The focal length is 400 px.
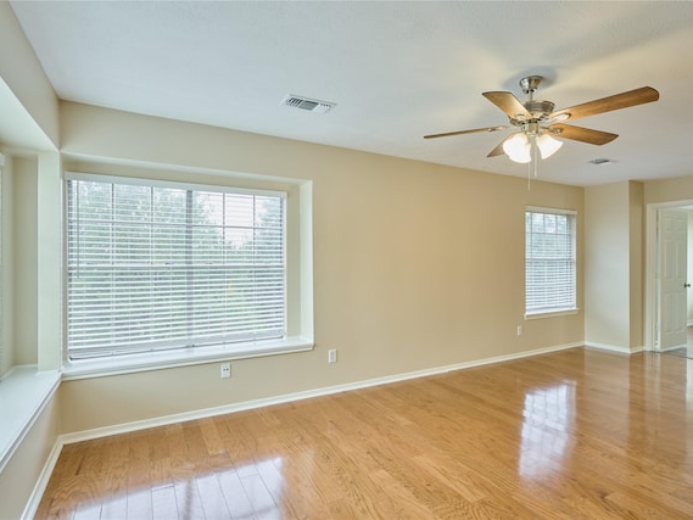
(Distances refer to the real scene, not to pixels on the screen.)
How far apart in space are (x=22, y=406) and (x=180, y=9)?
2.20 metres

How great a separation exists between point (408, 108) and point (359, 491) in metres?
2.56

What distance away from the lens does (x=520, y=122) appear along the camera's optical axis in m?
2.42

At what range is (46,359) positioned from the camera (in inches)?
110

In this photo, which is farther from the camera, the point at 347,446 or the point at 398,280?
the point at 398,280

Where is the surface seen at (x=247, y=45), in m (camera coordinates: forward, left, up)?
(2.16, 0.52, 1.14)

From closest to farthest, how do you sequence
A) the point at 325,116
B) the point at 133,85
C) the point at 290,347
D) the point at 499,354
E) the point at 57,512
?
the point at 57,512, the point at 133,85, the point at 325,116, the point at 290,347, the point at 499,354

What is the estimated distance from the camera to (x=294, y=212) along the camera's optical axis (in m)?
4.02

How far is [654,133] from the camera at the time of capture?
11.3 feet

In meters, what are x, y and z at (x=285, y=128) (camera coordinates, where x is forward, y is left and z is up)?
(3.46, 0.52, 1.12)

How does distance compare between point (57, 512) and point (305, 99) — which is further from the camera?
point (305, 99)

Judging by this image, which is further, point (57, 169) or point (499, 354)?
point (499, 354)

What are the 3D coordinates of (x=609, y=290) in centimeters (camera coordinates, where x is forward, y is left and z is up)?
(573, -379, -44)

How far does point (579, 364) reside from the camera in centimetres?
494

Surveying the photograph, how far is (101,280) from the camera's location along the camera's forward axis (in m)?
3.21

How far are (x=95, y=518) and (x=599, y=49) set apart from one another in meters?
3.57

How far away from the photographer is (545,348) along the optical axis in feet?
18.3

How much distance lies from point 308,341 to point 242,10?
9.18 ft

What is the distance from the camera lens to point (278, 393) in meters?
3.73

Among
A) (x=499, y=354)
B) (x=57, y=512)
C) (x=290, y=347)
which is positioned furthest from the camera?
(x=499, y=354)

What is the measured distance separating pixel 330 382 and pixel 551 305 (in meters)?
3.64

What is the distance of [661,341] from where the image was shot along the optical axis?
5628mm

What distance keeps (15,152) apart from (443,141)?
10.9 feet
